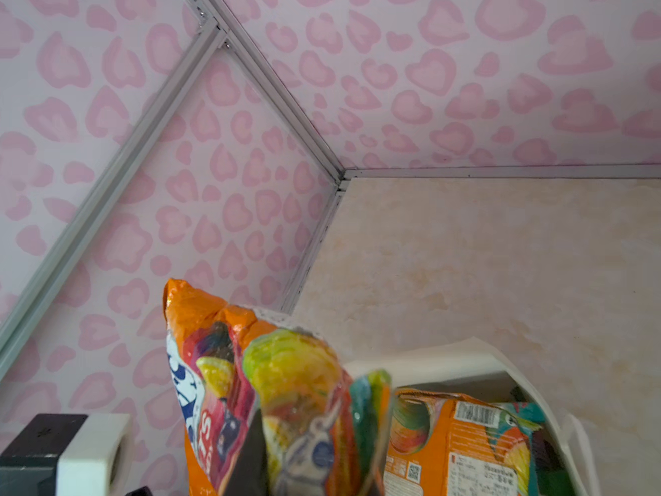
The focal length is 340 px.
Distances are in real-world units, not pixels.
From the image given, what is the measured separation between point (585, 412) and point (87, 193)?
66.9cm

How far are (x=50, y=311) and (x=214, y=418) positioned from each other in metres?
0.483

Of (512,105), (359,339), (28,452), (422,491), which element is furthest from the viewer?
(359,339)

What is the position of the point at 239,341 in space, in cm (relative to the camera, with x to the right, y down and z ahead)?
(-3.1, 3.0, 11.3)

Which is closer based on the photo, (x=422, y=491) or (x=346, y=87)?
(x=422, y=491)

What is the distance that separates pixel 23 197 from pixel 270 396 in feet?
1.660

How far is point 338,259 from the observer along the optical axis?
684 mm

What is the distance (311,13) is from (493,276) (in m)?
0.457

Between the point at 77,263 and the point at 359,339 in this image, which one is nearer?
the point at 77,263

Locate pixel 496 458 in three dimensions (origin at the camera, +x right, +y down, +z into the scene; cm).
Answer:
(11.4, 13.7, 25.3)

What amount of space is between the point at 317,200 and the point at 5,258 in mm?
588

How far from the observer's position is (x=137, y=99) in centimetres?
48.2

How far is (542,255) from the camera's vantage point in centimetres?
49.9

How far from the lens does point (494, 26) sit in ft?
1.385

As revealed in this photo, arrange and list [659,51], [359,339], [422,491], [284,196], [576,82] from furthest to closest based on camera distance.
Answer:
[284,196], [359,339], [576,82], [659,51], [422,491]

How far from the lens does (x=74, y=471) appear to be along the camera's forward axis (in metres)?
0.131

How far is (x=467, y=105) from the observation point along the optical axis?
535 mm

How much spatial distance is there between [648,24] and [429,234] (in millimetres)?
339

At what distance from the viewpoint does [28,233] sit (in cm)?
40.6

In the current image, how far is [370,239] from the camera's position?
0.666 m

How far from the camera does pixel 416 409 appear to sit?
320mm

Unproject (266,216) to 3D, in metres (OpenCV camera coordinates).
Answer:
(-0.139, -0.064, 0.708)

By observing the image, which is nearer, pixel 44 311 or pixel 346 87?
pixel 44 311
